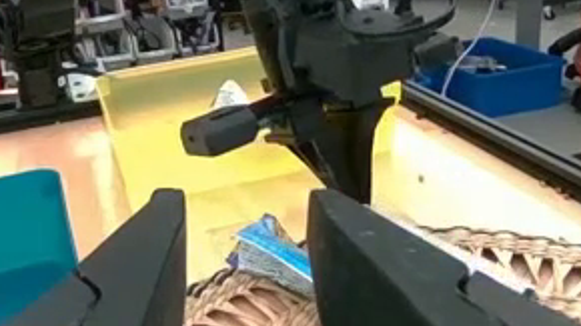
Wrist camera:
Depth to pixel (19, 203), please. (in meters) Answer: 0.425 m
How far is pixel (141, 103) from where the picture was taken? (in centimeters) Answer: 68.7 cm
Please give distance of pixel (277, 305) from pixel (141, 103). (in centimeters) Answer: 36.6 cm
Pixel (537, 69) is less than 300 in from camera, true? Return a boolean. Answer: true
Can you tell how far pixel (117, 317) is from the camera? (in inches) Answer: 2.5 in
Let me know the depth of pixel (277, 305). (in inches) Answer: 15.3 in
